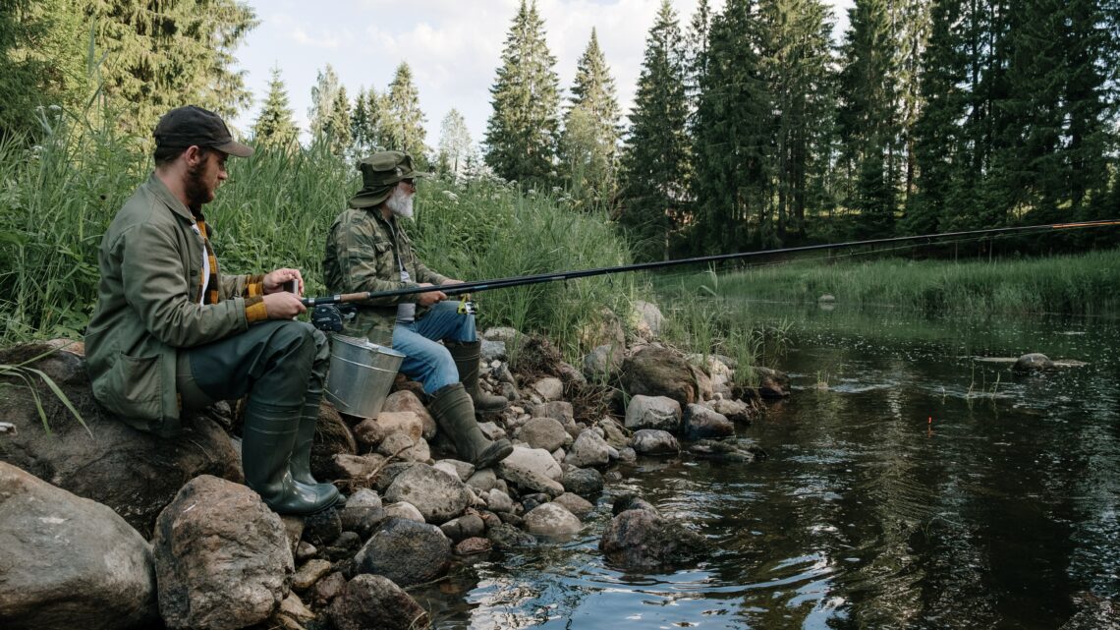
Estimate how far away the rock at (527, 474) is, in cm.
461.3
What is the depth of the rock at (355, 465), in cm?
397.1
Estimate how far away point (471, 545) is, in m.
3.656
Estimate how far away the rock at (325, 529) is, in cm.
338.9
